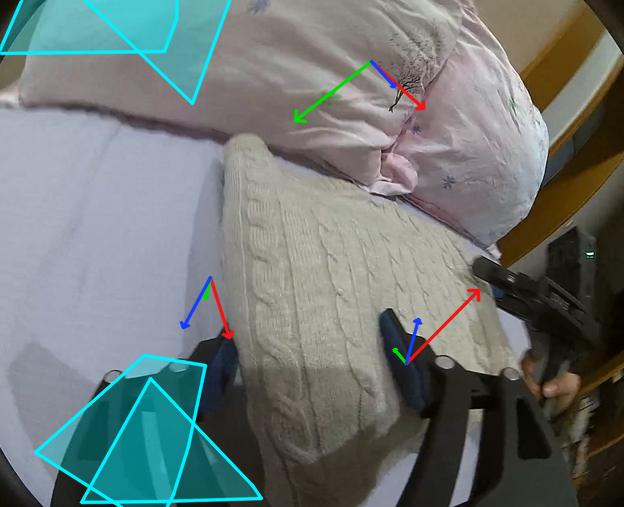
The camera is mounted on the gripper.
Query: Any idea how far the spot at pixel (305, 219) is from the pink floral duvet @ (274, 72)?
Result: 14.2 centimetres
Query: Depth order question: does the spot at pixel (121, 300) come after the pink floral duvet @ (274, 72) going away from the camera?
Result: no
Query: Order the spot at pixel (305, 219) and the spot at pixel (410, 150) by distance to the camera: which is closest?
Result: the spot at pixel (305, 219)
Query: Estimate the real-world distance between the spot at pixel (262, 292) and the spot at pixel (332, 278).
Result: 3.4 centimetres
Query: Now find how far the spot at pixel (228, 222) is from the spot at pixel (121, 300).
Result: 7.2 centimetres
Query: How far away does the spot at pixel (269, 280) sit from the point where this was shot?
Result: 10.0 centimetres
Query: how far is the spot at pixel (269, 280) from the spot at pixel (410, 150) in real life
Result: 30.6 centimetres
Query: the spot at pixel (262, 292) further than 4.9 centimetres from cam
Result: yes
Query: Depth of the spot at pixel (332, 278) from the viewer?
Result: 11.4 centimetres
